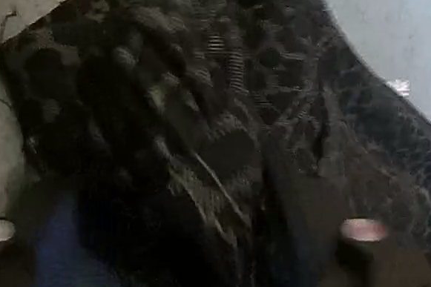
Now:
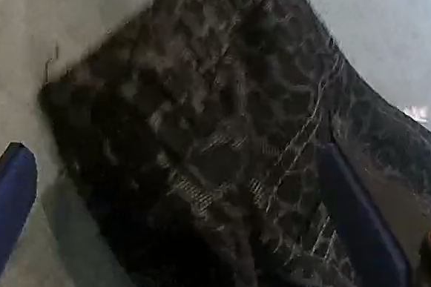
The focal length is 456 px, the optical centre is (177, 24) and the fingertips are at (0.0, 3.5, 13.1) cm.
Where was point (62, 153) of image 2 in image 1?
[22, 128]
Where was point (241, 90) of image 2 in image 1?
[238, 56]
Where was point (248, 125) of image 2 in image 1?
[247, 99]
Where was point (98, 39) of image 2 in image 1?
out of view
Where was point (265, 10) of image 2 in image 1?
out of view
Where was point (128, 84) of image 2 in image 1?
[124, 48]
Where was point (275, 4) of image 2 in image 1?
out of view
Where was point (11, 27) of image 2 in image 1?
out of view
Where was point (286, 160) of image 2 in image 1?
[275, 136]
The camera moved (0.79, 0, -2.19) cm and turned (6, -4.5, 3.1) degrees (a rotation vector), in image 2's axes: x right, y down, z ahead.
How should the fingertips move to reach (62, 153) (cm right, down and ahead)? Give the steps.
Same point in image 1: (22, 128)
Lens distortion: too large to triangulate
Depth ≈ 14.3 cm
Right of the camera ≈ -3.8 cm
Down from the camera ≈ 4.3 cm
From the fingertips = (right, down, depth) − fingertips = (-3.8, 4.3, 14.3) − (0.0, 3.5, 13.1) = (-3.8, 0.8, 1.2) cm
Is that point where the fingertips would close? maybe
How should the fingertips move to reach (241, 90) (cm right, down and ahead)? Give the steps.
Same point in image 1: (238, 56)
Lens distortion: small
Without the rotation = (238, 56) rotated by (-6, 4.5, -3.1) degrees = (279, 101)
Parallax in x = 279 − 241 = 38 px
Pixels from centre = 279 − 177 = 102 px
Depth = (focal length × move right − pixels from centre × move ahead) ÷ parallax = (456 × 0.79 − 102 × (-2.19)) ÷ 38 = (360.24 − (-223.38)) ÷ 38 = 583.62 ÷ 38 = 15.4 cm
Right of the camera = (x − centre x) × depth ÷ focal length = (241 − 177) × 15.4 ÷ 456 = 2.2 cm
Down from the camera = (y − centre y) × depth ÷ focal length = (90 − 24) × 15.4 ÷ 456 = 2.2 cm
From the fingertips = (right, down, depth) − fingertips = (2.2, 2.2, 15.4) − (0.0, 3.5, 13.1) = (2.2, -1.3, 2.3) cm
Is that point where the fingertips would close? no
